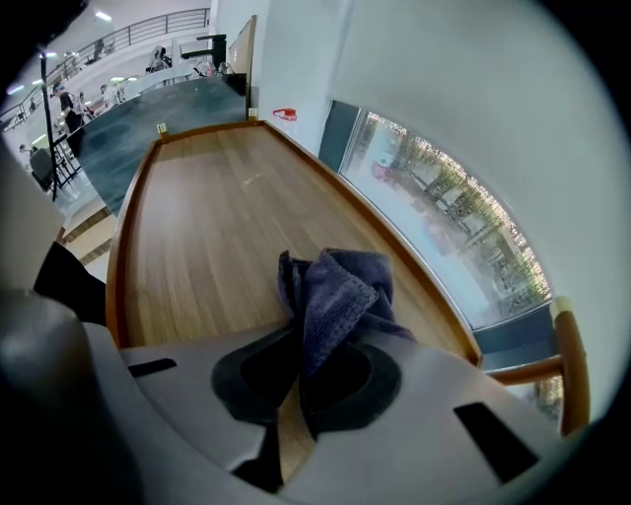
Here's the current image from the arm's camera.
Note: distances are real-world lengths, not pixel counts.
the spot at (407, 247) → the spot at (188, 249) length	24.2 centimeters
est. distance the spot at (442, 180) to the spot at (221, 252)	82.0 centimeters
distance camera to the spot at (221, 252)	12.8 centimeters
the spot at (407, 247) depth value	16.5 centimeters
